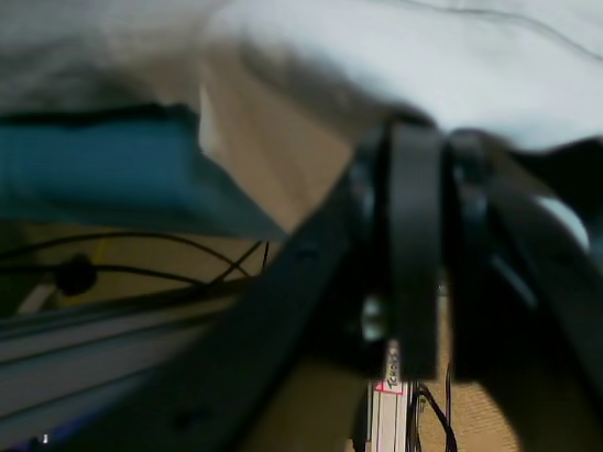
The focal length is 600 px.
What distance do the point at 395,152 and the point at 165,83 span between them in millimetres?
195

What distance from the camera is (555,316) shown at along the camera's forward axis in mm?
68

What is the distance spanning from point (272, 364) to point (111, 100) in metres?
0.25

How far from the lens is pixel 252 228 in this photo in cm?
27.3

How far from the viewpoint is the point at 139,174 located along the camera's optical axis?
29.7 cm

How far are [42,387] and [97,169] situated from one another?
0.16m

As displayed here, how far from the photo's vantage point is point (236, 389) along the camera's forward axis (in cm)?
6.5

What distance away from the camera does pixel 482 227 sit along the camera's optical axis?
0.294 feet

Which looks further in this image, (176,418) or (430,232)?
(430,232)

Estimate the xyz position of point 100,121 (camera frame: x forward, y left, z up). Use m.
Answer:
(0.308, 0.091, 0.050)

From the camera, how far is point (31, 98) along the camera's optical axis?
322mm

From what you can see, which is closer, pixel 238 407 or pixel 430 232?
pixel 238 407

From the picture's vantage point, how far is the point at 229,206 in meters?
0.27

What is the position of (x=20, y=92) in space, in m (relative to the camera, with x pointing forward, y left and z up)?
(0.325, 0.133, 0.066)

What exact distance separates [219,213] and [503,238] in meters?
0.20

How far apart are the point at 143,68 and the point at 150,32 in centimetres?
1.6

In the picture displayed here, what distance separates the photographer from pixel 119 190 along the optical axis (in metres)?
0.30

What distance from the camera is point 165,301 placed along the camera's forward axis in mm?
499

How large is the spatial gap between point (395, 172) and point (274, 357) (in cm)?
4.1

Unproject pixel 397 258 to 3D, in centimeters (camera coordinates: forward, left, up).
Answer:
(9.3, -1.5, -0.5)
